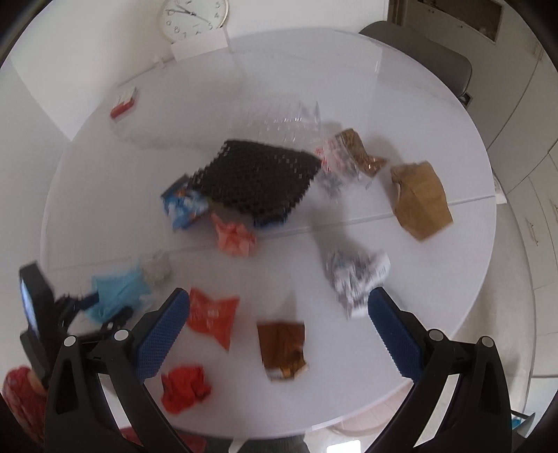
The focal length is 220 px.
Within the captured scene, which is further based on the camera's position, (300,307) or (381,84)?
(381,84)

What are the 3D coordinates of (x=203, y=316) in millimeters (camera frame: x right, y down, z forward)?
(-74, 87, 194)

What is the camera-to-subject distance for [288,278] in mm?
225

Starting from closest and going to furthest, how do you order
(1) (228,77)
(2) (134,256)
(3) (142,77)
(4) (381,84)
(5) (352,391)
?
(5) (352,391), (2) (134,256), (4) (381,84), (1) (228,77), (3) (142,77)

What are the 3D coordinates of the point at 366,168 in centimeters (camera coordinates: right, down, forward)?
(10.3, -7.2, 23.0)

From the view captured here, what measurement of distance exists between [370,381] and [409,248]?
6.23 inches

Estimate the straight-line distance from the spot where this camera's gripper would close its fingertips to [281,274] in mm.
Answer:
99

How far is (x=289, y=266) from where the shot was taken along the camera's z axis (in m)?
0.230

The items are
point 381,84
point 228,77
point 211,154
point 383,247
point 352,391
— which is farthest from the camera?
point 228,77

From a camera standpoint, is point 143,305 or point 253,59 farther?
point 253,59

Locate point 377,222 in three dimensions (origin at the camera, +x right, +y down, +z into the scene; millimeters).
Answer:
(119, -9, 237)

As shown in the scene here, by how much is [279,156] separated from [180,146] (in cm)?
20.5

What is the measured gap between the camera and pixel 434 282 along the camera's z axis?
20.1 cm

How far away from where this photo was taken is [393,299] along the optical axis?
20.3 centimetres

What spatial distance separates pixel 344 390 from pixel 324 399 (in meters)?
0.022

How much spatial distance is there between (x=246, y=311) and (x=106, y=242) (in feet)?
0.862

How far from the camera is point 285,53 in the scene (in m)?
0.433

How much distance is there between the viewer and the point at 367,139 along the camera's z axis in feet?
0.941

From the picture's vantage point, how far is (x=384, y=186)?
0.254m

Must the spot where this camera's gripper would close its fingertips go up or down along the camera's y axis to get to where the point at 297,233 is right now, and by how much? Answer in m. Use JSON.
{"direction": "up", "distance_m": 0.032}

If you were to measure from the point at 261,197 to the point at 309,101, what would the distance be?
0.794ft

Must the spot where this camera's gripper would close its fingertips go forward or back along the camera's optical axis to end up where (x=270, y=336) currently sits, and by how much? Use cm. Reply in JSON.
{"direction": "forward", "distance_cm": 6.9}

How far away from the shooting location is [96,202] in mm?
310

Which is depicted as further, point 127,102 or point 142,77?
point 142,77

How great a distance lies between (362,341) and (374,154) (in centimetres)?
24.5

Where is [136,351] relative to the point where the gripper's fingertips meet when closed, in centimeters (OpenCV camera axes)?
(-5.4, 0.9, -7.1)

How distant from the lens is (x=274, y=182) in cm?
21.6
